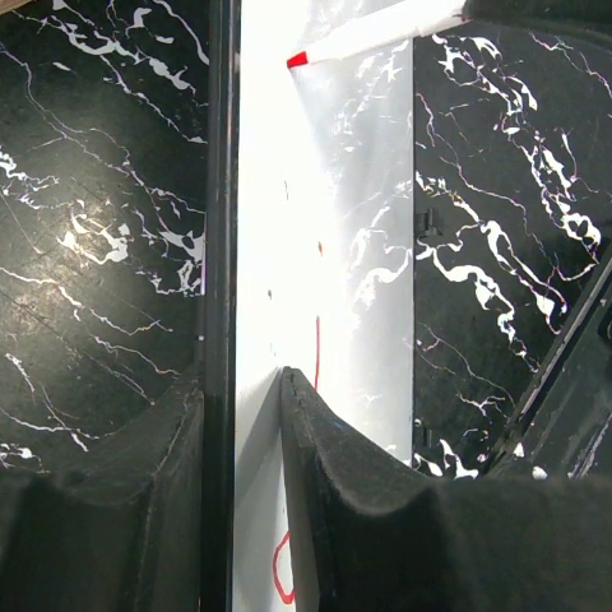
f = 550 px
Q: Find: distance between gripper tips and the soft glare at (94, 235). No need to be exact.
A: approximately 22 centimeters
